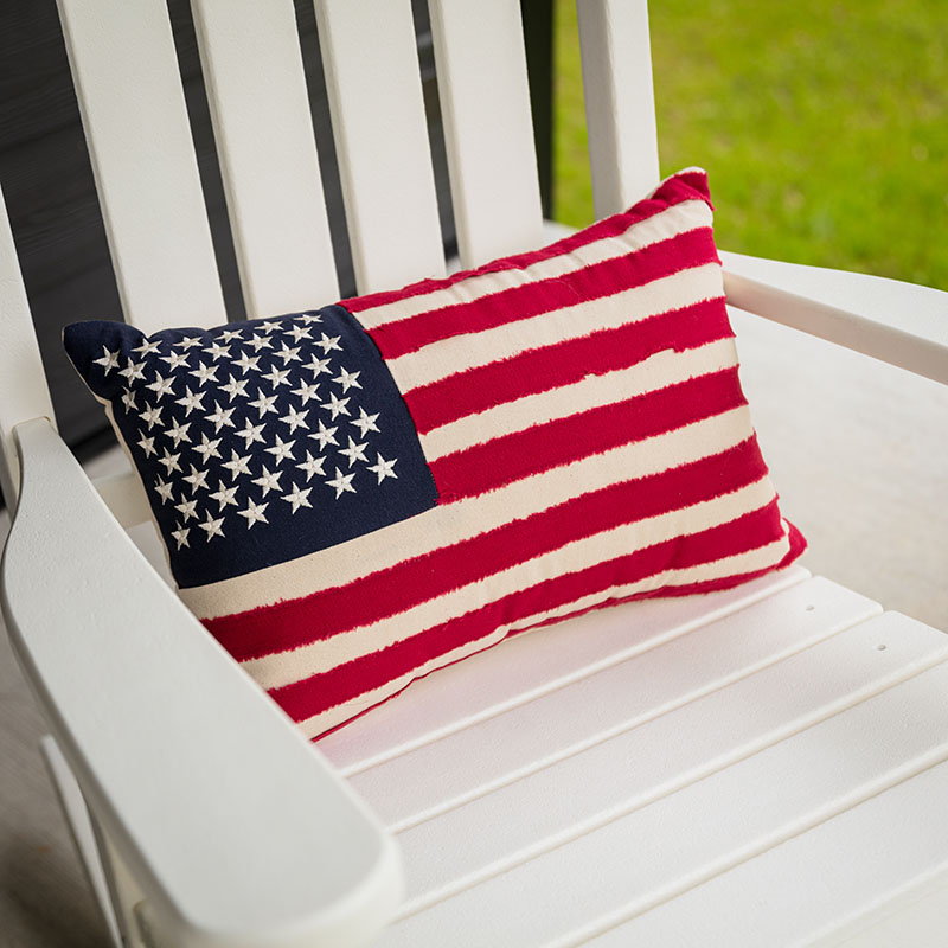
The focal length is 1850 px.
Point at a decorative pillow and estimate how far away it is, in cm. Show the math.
Pixel: (450, 454)
Endpoints: (160, 519), (741, 395)
Span in pixels = sqrt((741 - 160)^2 + (519 - 395)^2) = 594 px
Actual span: about 43.0 cm
Depth = focal length * actual span / span in pixels = 1850 * 43.0 / 594 = 133.9 cm
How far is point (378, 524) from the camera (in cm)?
130.0
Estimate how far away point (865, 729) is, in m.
1.302
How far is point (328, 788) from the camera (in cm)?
94.9
